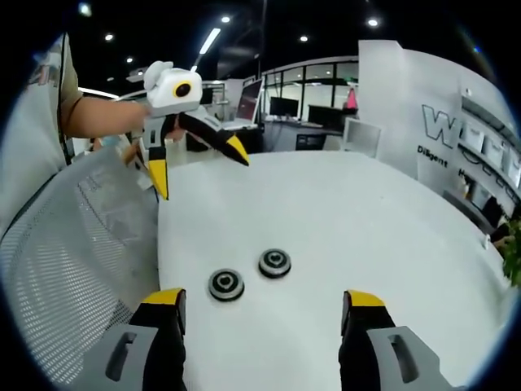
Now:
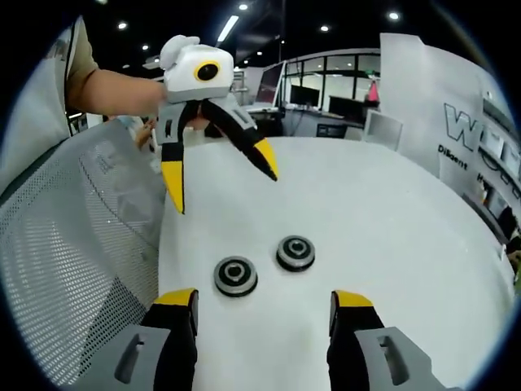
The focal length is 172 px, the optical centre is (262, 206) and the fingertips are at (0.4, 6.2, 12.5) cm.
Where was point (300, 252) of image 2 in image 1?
[278, 262]
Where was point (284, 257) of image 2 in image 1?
[265, 267]
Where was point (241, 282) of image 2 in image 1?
[230, 289]
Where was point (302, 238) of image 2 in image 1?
[280, 250]
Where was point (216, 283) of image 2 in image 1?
[211, 290]
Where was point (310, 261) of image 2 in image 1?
[287, 269]
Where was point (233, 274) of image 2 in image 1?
[224, 283]
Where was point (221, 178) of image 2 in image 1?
[205, 196]
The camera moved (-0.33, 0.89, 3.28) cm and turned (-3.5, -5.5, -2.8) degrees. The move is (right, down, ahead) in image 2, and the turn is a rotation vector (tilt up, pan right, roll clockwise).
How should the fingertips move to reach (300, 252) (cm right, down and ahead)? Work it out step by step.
In image 1: (278, 262)
Lens distortion: small
Without the rotation = (278, 262) rotated by (3.5, 5.5, 2.8) degrees = (292, 252)
Shift in x = 292 − 300 = -8 px, too small to triangulate
Depth by eye ≈ 17.7 cm
Right of the camera ≈ 4.1 cm
Down from the camera ≈ 5.0 cm
Offset = (right, down, depth) − fingertips = (4.1, 5.0, 17.7) − (0.4, 6.2, 12.5) = (3.7, -1.2, 5.2) cm
Between the fingers? no
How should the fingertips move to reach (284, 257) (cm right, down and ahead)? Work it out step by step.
In image 1: (265, 267)
Lens distortion: small
Without the rotation = (265, 267) rotated by (3.5, 5.5, 2.8) degrees = (279, 256)
Shift in x = 279 − 284 = -5 px, too small to triangulate
Depth by eye ≈ 17.6 cm
Right of the camera ≈ 2.3 cm
Down from the camera ≈ 5.4 cm
Offset = (right, down, depth) − fingertips = (2.3, 5.4, 17.6) − (0.4, 6.2, 12.5) = (1.9, -0.8, 5.1) cm
Between the fingers? no
